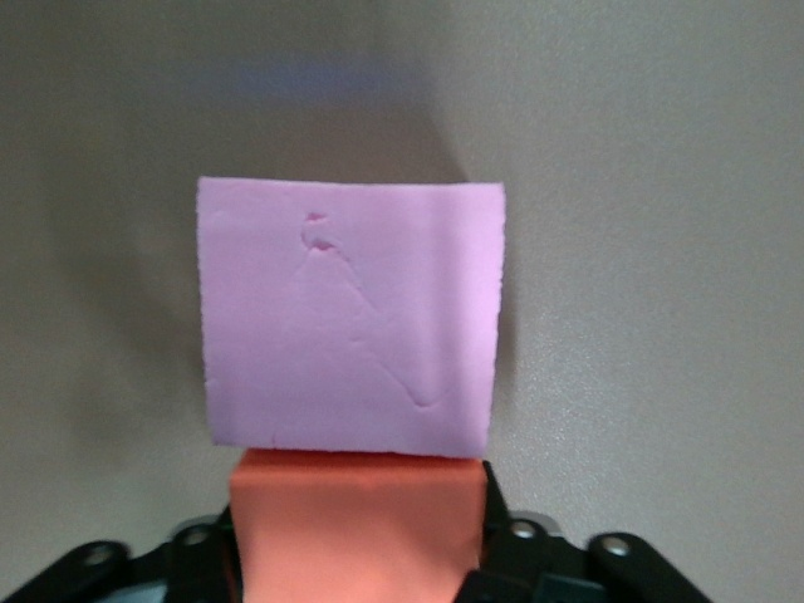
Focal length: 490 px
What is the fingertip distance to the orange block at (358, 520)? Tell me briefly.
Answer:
Around 54 mm to the orange block at (358, 520).
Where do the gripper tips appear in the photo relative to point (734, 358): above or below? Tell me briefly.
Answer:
In the photo, the gripper tips are below point (734, 358).
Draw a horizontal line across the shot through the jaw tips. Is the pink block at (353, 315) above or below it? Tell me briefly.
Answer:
In the shot, the pink block at (353, 315) is above the jaw tips.
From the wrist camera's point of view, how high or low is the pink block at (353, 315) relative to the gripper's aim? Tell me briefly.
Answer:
Estimate: 64 mm up.
